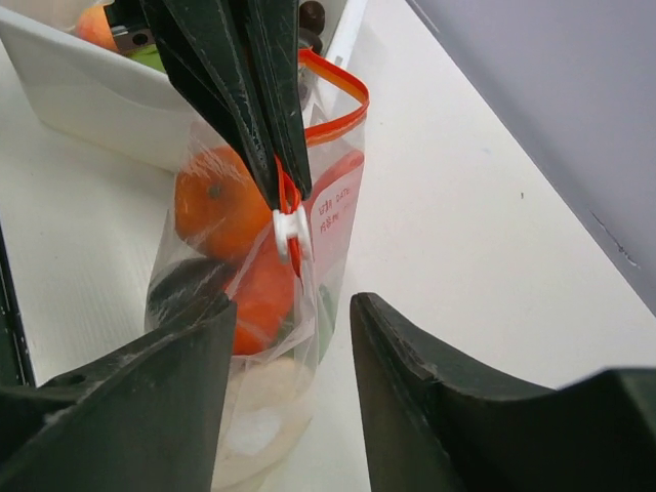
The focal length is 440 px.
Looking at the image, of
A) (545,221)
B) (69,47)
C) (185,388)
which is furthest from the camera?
(545,221)

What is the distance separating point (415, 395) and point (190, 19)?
12.1 centimetres

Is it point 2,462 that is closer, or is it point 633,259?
point 2,462

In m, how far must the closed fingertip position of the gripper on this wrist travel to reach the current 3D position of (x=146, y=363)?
0.07

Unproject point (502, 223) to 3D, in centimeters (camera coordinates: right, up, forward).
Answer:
(23.3, 3.0, 60.7)

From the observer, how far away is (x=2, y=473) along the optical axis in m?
0.04

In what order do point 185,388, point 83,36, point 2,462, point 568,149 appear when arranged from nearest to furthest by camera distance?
point 2,462
point 185,388
point 83,36
point 568,149

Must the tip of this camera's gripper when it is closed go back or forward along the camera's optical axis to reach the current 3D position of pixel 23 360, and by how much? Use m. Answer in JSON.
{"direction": "forward", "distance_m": 0.188}

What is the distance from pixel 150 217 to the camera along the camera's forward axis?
1.432ft

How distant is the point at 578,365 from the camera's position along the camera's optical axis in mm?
530

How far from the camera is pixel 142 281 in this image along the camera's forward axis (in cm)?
40.3

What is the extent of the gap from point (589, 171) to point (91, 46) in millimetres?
672

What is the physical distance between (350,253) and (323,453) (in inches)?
8.24

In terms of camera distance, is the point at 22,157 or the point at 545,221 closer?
the point at 22,157

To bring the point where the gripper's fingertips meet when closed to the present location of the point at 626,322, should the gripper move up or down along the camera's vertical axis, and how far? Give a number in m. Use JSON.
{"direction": "down", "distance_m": 0.081}

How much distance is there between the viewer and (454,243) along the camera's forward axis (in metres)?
0.56

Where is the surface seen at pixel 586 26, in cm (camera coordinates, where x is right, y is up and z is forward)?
(35.7, 30.4, 62.9)

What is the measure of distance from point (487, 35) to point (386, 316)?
0.79 meters

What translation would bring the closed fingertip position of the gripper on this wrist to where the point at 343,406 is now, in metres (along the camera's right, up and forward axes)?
(0.027, -0.131, 0.262)

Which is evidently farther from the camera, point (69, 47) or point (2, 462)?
point (69, 47)

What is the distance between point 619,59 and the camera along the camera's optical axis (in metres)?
0.61

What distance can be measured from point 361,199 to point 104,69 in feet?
1.02

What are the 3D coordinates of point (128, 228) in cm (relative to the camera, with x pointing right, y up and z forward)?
(-19.7, 1.8, 42.4)

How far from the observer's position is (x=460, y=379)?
75 mm

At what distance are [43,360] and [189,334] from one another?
1.061 ft

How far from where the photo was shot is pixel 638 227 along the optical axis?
0.65m

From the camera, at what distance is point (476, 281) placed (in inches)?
21.33
